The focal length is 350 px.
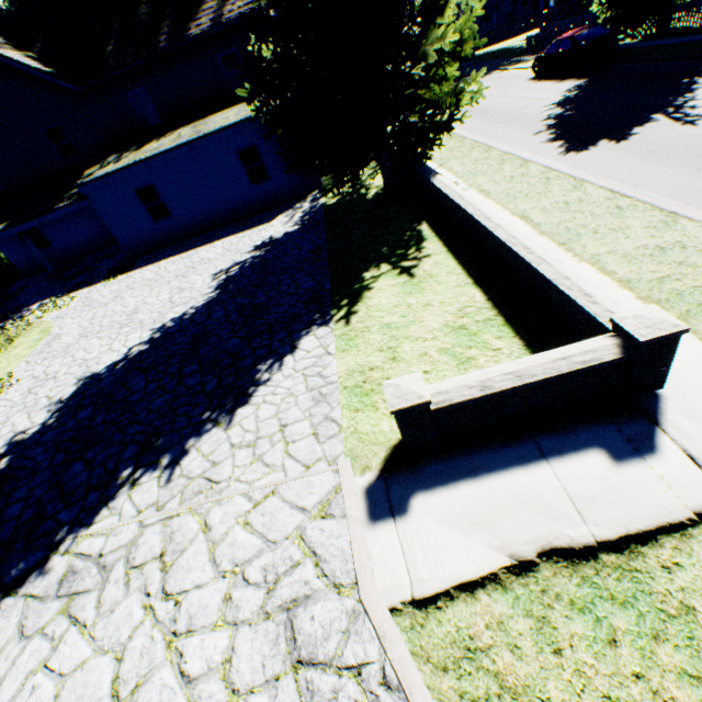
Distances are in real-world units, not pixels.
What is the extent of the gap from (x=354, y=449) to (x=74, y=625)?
366 cm

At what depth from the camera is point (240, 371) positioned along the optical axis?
6.81m

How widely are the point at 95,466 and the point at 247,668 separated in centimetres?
451

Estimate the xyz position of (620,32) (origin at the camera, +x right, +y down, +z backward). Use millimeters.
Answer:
(15739, -18624, -20516)

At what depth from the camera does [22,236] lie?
1694cm

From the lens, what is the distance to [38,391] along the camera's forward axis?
350 inches

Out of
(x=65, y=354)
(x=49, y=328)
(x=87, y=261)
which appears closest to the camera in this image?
(x=65, y=354)

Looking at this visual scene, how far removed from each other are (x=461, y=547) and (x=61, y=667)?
4.24 meters

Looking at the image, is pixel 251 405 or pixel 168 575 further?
pixel 251 405

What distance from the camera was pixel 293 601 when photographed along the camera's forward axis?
341 cm

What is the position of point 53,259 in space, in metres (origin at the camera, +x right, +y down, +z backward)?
(-18.73, -5.76, -22.08)

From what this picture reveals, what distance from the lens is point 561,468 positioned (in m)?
3.55

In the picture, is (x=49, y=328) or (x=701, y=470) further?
(x=49, y=328)

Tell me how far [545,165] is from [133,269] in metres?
16.0

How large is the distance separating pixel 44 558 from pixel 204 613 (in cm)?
295

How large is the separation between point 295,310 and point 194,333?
2.72m

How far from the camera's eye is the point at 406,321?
21.0 ft

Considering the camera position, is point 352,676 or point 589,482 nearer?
point 352,676

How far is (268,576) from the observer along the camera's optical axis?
3674mm

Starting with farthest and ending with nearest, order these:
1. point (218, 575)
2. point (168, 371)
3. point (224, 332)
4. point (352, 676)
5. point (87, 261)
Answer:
1. point (87, 261)
2. point (224, 332)
3. point (168, 371)
4. point (218, 575)
5. point (352, 676)

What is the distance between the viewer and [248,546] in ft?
13.1

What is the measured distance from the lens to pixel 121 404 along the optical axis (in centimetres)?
722

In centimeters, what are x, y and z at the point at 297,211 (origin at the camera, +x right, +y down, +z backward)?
(-218, -573, -1438)
